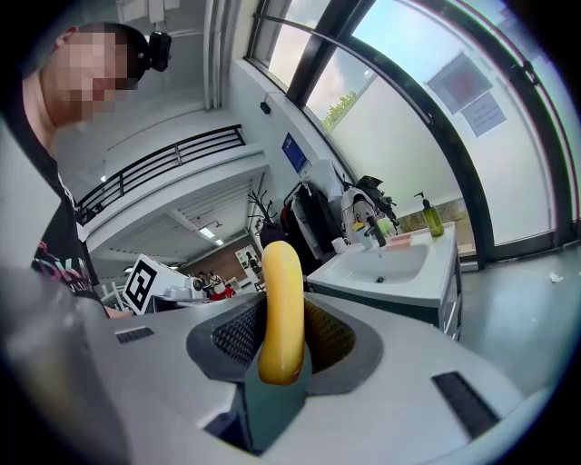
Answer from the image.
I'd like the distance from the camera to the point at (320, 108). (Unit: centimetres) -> From where the picture was taken, the point at (320, 108) is about 136.4 centimetres away.
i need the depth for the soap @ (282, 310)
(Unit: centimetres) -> In this image, the depth of the soap @ (282, 310) is roughly 8.5 centimetres.
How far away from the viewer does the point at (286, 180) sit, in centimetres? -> The point at (286, 180) appears at a camera distance of 209.1 centimetres.
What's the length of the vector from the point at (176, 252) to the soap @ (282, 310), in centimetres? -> The estimated distance from the soap @ (282, 310) to the point at (176, 252) is 585.5 centimetres.
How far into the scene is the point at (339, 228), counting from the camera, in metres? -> From the viewpoint of this photo, the point at (339, 228) is 1.224 metres away.
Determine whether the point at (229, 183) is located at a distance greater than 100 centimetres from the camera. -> yep
